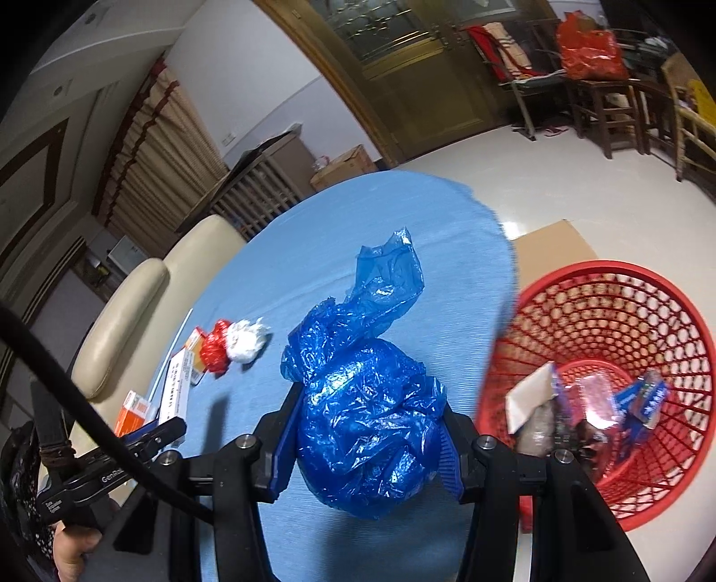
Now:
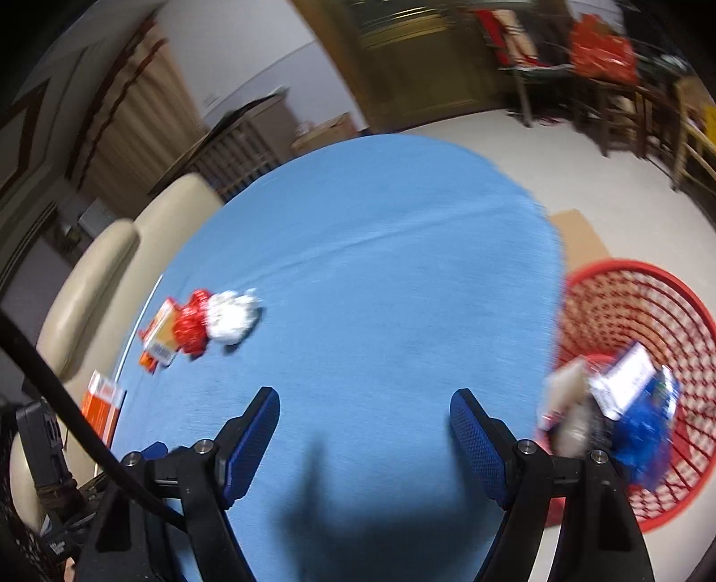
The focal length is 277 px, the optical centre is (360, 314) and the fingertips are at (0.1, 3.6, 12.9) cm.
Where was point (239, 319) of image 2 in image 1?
[251, 343]
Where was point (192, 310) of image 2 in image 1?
[215, 336]
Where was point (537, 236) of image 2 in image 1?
[489, 254]
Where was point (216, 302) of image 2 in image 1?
[233, 329]
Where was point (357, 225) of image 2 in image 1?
[347, 259]
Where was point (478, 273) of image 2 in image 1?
[432, 293]
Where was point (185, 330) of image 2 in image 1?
[209, 353]
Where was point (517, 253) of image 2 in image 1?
[466, 272]
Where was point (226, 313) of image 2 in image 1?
[241, 338]
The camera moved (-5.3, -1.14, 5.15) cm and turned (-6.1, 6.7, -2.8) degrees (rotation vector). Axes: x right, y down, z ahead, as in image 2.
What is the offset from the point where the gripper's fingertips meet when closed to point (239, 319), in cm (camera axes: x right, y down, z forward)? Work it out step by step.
Same point in image 1: (251, 343)
Lens distortion: small
Without the rotation = (251, 343) rotated by (6.1, -6.7, 2.8) degrees = (212, 308)
Parallax in x = 212 − 239 = -27 px
Pixels from centre = 212 − 360 = -148 px
Depth = (focal length × move right − pixels from centre × move ahead) / parallax = (277 × (-5.3) − (-148) × 5.15) / (-27) = (-1468.1 − (-762.2)) / (-27) = -705.9 / (-27) = 26.1 cm
Right of the camera ≈ -12.4 cm
Down from the camera ≈ 0.6 cm
Offset = (right, down, depth) − fingertips = (-12.4, 0.6, 26.1) − (0.1, 3.6, 12.9) = (-12.5, -3.0, 13.2) cm
Would the fingertips close on that exact spot? no
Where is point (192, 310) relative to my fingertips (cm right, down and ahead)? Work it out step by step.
Same point in image 1: (215, 336)
Lens distortion: too large to triangulate
Depth ≈ 28.3 cm
Right of the camera ≈ -19.9 cm
Down from the camera ≈ -0.5 cm
Offset = (right, down, depth) − fingertips = (-19.9, -0.5, 28.3) − (0.1, 3.6, 12.9) = (-20.0, -4.1, 15.4) cm
Would the fingertips close on that exact spot? no
